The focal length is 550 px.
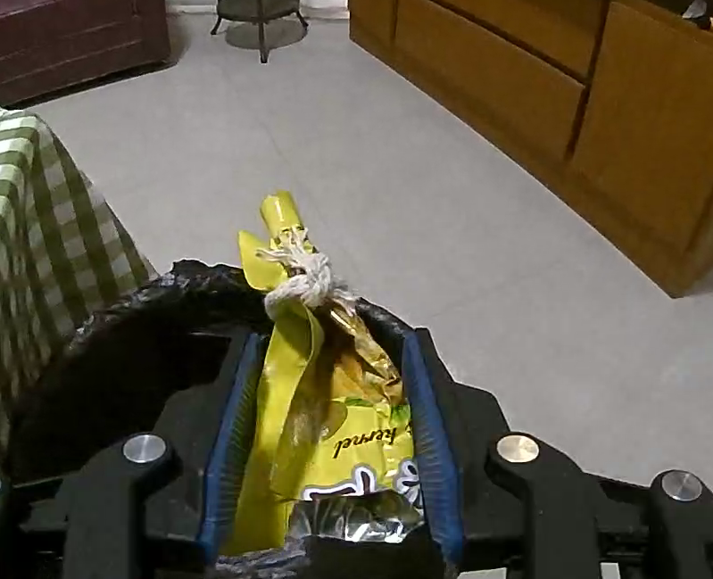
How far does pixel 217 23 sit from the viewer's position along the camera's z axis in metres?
1.847

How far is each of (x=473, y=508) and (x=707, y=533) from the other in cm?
3.5

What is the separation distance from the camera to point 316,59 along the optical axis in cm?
165.2

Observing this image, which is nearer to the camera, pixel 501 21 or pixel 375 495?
pixel 375 495

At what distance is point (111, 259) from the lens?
0.368 meters

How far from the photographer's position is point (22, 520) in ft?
0.214

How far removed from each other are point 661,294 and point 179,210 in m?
1.026

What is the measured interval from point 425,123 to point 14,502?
1.427 metres

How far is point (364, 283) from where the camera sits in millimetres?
1018

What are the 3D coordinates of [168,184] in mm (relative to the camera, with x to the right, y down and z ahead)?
(-436, -237, 1207)

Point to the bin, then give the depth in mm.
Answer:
(156, 322), 296 mm

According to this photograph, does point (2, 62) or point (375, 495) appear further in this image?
point (2, 62)

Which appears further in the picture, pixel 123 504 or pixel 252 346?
pixel 252 346

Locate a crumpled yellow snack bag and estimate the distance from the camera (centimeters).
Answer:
(299, 393), 11.0 centimeters

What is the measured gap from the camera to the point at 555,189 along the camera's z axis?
1180 mm

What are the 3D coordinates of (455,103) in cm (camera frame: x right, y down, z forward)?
(26.6, -48.6, 137.9)

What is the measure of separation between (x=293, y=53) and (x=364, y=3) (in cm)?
29.7

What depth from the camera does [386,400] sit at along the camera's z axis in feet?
0.362

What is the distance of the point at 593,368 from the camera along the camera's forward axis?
0.879m
